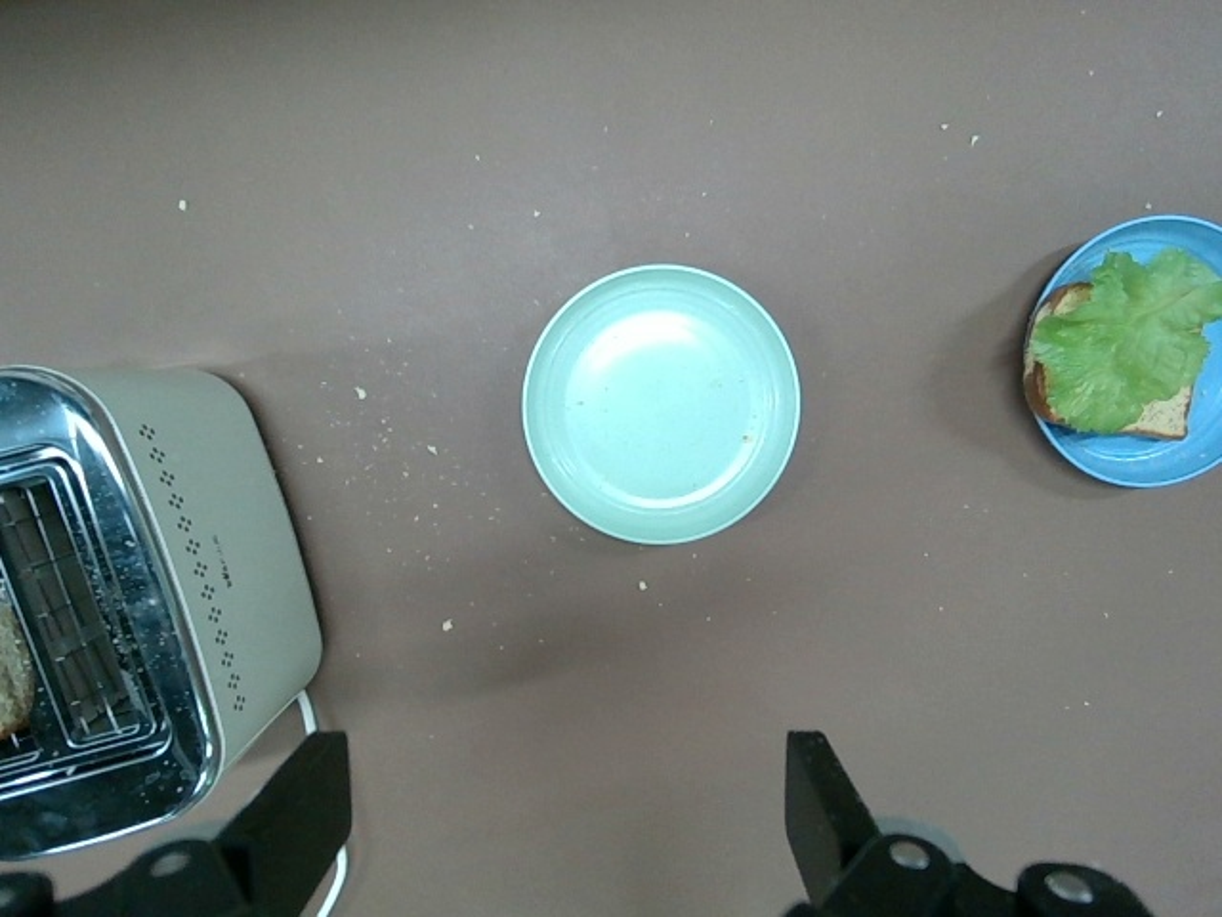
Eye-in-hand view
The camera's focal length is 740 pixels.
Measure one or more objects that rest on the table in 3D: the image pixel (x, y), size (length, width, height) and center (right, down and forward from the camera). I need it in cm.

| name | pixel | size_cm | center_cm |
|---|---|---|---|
| blue plate | [661, 404] | [19.3, 19.3, 1.7] | [3.7, -3.7, 54.1] |

